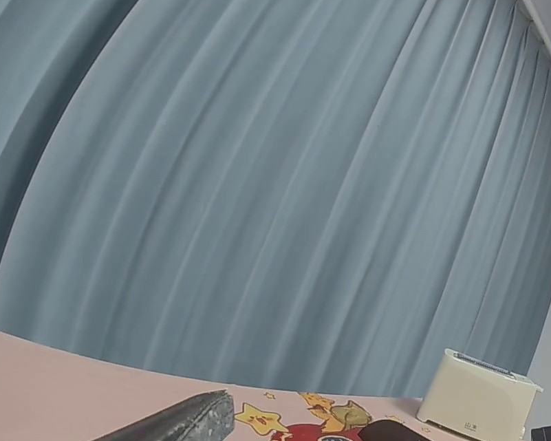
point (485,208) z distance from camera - 164.0 cm
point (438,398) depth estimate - 64.9 cm
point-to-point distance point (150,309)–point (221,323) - 21.3 cm
